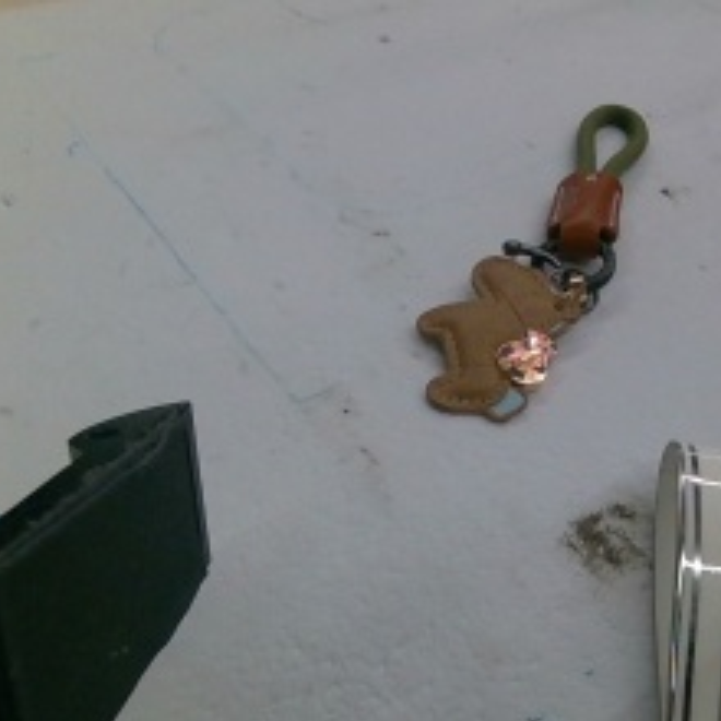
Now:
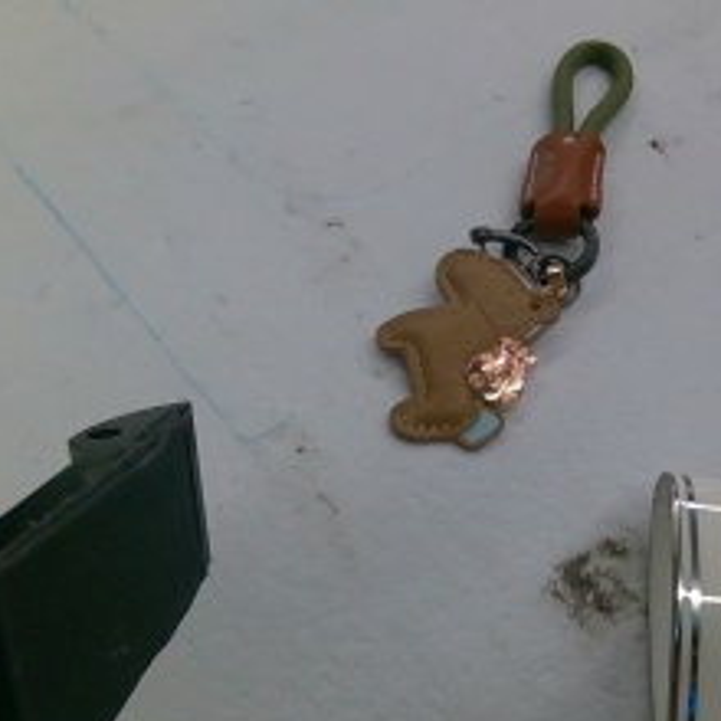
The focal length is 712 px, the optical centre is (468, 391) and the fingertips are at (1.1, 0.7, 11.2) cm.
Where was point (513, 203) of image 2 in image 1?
[541, 226]
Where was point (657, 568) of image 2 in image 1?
[662, 527]
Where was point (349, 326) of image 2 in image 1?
[392, 315]
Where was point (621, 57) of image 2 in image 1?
[638, 119]
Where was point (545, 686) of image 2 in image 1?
[559, 620]
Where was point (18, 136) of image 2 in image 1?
[108, 144]
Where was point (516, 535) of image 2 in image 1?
[536, 495]
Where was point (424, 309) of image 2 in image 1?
[460, 303]
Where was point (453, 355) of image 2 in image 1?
[486, 341]
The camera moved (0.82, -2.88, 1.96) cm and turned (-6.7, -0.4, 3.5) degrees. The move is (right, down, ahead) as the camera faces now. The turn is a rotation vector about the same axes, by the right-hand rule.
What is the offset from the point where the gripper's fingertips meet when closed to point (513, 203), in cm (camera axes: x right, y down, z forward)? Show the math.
In image 1: (541, 226)
Lens distortion: small
Without the rotation = (541, 226) rotated by (6.7, 0.4, -3.5) degrees = (536, 131)
Disparity in y = 131 − 203 = -72 px
Pixels from centre = 131 − 391 = -260 px
Depth = (focal length × move down − pixels from centre × move ahead) / disparity = (712 × (-2.88) − (-260) × 1.96) / (-72) = (-2050.56 − (-509.6)) / (-72) = -1540.96 / (-72) = 21.4 cm
Right of the camera = (x − centre x) × depth / focal length = (513 − 468) × 21.4 / 712 = 1.4 cm
Down from the camera = (y − centre y) × depth / focal length = (203 − 391) × 21.4 / 712 = -5.7 cm
Offset = (right, down, depth) − fingertips = (1.4, -5.7, 21.4) − (1.1, 0.7, 11.2) = (0.3, -6.4, 10.2) cm
Between the fingers? no
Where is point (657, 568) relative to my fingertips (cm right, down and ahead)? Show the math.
In image 1: (662, 527)
Lens distortion: small
Without the rotation = (662, 527) rotated by (6.7, 0.4, -3.5) degrees = (670, 430)
Disparity in y = 430 − 568 = -138 px
Pixels from centre = 430 − 391 = 39 px
Depth = (focal length × move down − pixels from centre × move ahead) / disparity = (712 × (-2.88) − 39 × 1.96) / (-138) = (-2050.56 − 76.44) / (-138) = -2127 / (-138) = 15.4 cm
Right of the camera = (x − centre x) × depth / focal length = (657 − 468) × 15.4 / 712 = 4.1 cm
Down from the camera = (y − centre y) × depth / focal length = (568 − 391) × 15.4 / 712 = 3.8 cm
Offset = (right, down, depth) − fingertips = (4.1, 3.8, 15.4) − (1.1, 0.7, 11.2) = (3.0, 3.1, 4.2) cm
Between the fingers? no
